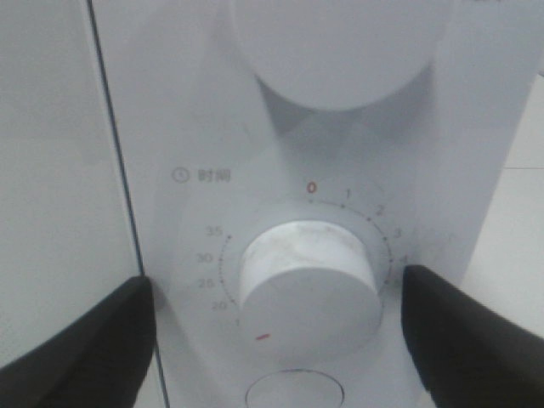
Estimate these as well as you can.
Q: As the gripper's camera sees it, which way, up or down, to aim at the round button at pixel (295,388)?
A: down
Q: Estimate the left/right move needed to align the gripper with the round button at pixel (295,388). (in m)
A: right: 0.008 meters
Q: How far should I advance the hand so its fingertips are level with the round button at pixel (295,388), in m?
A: 0.013 meters
